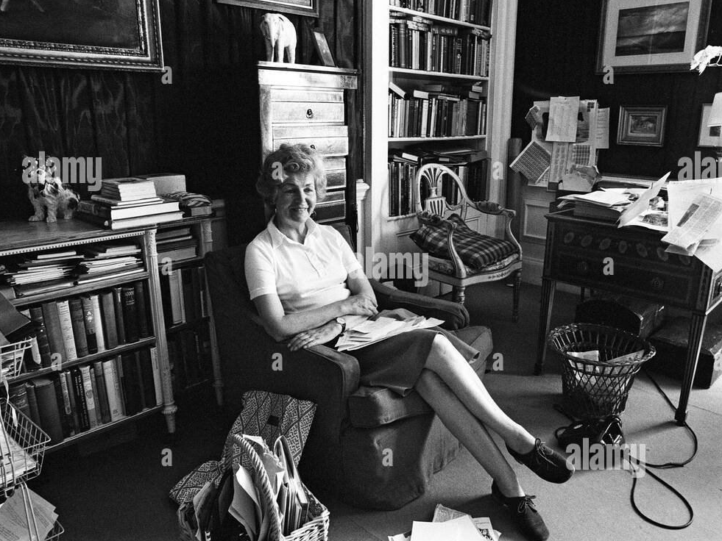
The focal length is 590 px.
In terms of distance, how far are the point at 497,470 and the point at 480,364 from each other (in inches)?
18.3

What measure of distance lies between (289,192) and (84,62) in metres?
1.00

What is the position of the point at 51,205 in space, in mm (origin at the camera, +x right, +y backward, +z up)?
(-1166, -2283, 243)

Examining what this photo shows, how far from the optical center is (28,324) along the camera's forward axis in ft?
4.82

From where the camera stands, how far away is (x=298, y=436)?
2012 millimetres

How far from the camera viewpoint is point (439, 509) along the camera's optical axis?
196 centimetres

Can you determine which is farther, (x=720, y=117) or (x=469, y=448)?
(x=720, y=117)

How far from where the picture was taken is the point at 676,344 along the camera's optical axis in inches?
116

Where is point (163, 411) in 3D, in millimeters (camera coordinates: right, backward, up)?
(-816, -2442, -590)

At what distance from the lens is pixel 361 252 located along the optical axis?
3622 millimetres

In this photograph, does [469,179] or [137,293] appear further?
[469,179]

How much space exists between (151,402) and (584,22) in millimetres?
3670

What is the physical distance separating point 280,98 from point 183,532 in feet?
6.17

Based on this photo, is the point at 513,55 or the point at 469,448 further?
the point at 513,55

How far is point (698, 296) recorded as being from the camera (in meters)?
2.43

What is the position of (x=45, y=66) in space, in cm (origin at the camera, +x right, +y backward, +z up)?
(-120, -233, 77)

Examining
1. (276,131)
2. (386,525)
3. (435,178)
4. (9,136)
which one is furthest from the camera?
(435,178)

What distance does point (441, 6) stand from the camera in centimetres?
396

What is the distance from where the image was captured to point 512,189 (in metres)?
4.59

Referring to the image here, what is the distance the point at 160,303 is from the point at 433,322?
109cm

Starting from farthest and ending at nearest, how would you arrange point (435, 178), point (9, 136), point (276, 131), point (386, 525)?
point (435, 178), point (276, 131), point (9, 136), point (386, 525)

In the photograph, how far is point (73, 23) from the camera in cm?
236

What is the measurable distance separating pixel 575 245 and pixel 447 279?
842 mm
